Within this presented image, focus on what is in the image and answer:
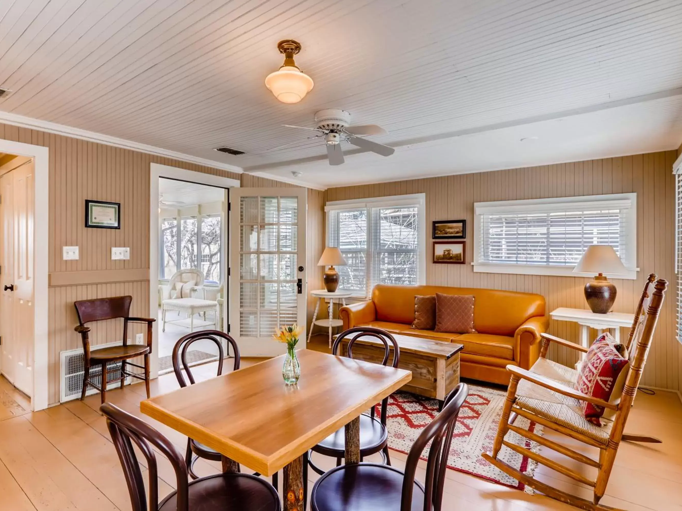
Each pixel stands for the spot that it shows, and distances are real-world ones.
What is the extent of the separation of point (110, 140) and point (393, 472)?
3.67 m

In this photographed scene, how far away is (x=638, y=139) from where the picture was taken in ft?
11.9

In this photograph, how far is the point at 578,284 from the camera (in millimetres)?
4343

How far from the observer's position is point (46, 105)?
2746 mm

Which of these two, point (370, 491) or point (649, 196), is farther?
point (649, 196)

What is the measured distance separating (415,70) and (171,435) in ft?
9.66

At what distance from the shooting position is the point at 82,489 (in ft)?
6.88

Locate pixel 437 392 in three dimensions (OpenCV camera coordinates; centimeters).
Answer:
(79, 114, 323)

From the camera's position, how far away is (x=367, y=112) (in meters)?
2.95

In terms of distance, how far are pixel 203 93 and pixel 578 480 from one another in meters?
3.25

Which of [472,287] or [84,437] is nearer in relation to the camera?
[84,437]

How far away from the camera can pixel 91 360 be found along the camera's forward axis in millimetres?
3106

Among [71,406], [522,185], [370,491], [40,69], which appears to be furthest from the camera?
[522,185]

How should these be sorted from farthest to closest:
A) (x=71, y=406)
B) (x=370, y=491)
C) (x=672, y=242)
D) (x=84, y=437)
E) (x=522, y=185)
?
1. (x=522, y=185)
2. (x=672, y=242)
3. (x=71, y=406)
4. (x=84, y=437)
5. (x=370, y=491)

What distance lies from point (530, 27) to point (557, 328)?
3.58 metres

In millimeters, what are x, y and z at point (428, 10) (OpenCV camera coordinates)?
(382, -1081, 1711)

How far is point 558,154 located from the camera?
163 inches

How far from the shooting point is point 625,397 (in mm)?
2078

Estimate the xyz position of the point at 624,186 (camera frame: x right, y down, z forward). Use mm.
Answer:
(2939, -721, 4129)

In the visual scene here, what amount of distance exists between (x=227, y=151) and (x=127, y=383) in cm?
258

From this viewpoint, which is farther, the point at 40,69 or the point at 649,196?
the point at 649,196

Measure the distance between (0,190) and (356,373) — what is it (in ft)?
14.2

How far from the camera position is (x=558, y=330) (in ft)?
14.6
